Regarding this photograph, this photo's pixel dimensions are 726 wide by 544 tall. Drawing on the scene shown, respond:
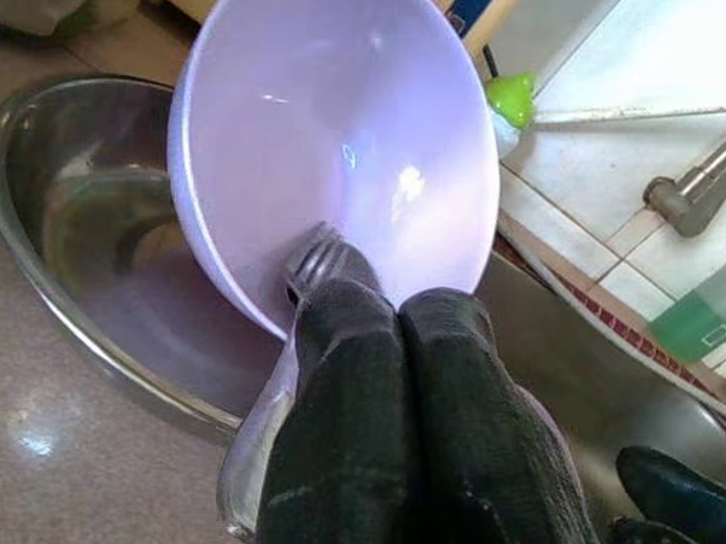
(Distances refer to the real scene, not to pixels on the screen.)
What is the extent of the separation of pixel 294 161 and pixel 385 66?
0.181 ft

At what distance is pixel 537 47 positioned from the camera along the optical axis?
0.500 metres

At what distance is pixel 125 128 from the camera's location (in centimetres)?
21.8

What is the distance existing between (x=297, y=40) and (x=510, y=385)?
180mm

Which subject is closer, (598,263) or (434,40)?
(434,40)

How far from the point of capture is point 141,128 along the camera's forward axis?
224 millimetres

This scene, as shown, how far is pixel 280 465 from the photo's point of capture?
0.062 metres

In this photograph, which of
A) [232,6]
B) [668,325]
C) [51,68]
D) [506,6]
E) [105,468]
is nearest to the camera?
[105,468]

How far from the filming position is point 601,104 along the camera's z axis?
52.0 centimetres

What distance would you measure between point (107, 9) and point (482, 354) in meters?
0.277

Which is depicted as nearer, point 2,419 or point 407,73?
point 2,419

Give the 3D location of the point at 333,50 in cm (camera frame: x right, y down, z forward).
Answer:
(-1.2, -8.6, 22.6)

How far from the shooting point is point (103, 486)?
138 millimetres

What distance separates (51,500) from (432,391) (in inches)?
4.22

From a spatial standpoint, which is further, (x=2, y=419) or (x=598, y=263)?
(x=598, y=263)

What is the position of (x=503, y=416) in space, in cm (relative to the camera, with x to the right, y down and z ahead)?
(1.5, 1.6, 6.3)

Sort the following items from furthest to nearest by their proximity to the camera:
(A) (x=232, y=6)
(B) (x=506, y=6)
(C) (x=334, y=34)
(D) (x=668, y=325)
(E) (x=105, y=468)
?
1. (D) (x=668, y=325)
2. (B) (x=506, y=6)
3. (C) (x=334, y=34)
4. (A) (x=232, y=6)
5. (E) (x=105, y=468)

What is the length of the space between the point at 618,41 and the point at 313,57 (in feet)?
1.249

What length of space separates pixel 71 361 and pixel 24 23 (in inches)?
6.31

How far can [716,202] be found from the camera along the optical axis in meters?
0.493

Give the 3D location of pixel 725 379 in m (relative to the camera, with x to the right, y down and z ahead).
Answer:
(0.398, 0.119, 0.628)

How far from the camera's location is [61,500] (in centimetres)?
13.0

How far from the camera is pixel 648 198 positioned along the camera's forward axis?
55.7 centimetres
